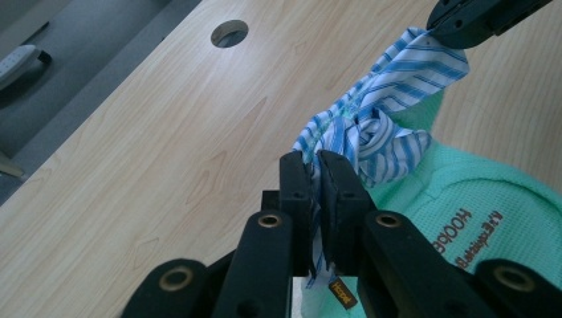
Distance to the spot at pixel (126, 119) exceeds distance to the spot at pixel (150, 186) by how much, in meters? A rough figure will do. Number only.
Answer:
0.04
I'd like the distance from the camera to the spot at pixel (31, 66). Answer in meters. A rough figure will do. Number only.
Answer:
1.28
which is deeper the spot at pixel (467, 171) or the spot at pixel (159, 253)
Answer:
spot at pixel (159, 253)
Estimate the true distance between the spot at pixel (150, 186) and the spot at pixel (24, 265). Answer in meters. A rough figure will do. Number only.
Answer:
0.13
